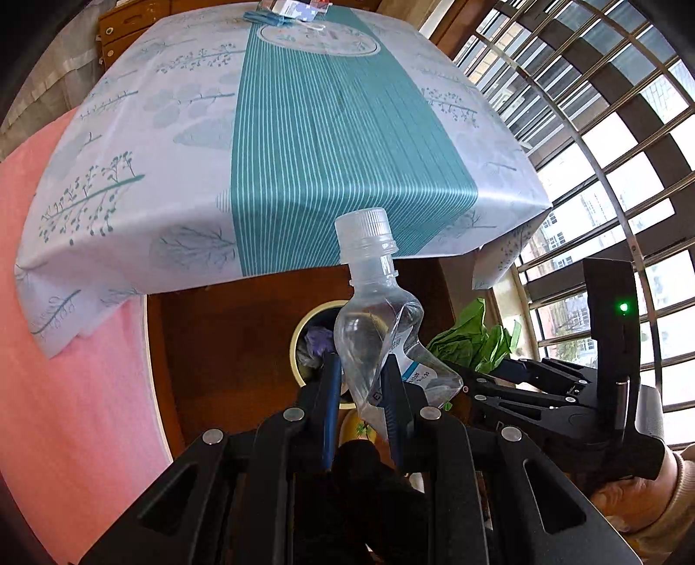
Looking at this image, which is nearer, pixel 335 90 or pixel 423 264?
pixel 335 90

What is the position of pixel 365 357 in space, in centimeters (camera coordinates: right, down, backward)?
(0.4, 2.9, -12.6)

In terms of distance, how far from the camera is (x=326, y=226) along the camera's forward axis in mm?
235

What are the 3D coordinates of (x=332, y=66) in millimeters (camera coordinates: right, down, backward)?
(-30, -274, -231)

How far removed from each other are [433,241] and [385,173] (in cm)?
15.3

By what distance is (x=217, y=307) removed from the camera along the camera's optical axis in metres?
0.759

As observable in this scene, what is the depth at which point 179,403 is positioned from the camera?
0.646 m

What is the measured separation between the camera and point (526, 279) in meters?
0.700

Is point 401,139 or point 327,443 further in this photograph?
point 401,139

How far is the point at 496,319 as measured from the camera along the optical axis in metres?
0.703

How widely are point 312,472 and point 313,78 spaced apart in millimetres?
328

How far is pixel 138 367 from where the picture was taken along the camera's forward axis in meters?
0.340

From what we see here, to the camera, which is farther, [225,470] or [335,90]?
[335,90]

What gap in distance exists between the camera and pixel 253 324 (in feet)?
2.593

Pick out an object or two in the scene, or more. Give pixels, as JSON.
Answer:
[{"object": "crushed clear plastic bottle", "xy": [372, 330]}]

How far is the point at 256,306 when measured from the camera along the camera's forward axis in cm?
80.3

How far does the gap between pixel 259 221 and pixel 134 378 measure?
374mm

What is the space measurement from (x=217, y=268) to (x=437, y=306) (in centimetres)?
81.9
